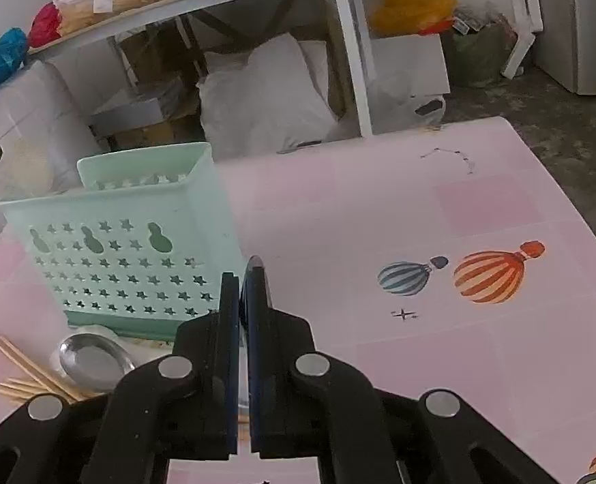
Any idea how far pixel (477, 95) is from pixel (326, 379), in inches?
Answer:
The distance is about 78.5 inches.
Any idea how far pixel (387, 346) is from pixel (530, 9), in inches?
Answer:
The distance is about 83.1 inches.
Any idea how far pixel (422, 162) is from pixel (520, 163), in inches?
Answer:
The distance is about 4.8 inches.
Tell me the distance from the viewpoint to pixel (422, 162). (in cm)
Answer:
The depth is 48.0 centimeters.
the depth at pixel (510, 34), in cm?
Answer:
Looks like 172.8 centimeters.
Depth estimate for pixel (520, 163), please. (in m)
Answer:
The camera is 0.433 meters from pixel (520, 163).
